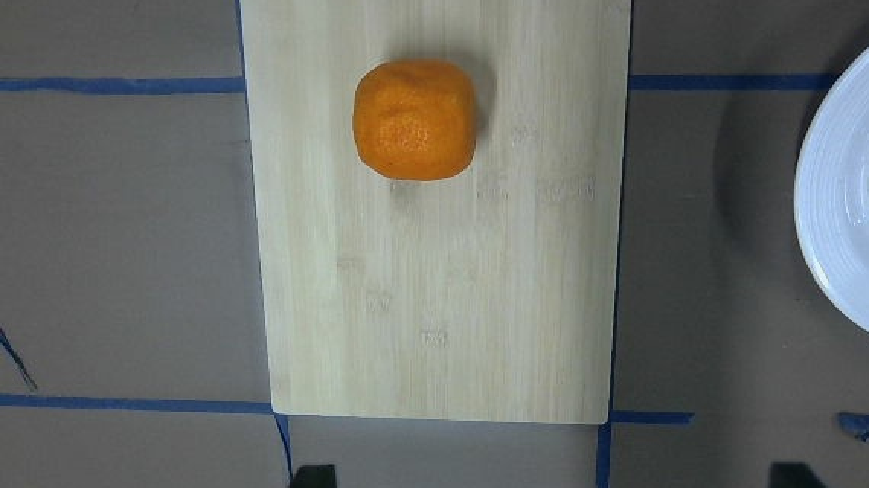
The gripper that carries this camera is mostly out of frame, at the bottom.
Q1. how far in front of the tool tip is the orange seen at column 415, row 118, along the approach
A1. Looks like 23.8 centimetres.

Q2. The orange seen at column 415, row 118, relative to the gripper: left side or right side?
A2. Left, judging by the image.

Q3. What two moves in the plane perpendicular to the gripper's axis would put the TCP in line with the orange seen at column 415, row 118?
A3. It's 5.5 centimetres left and 9.3 centimetres up in the gripper's frame.

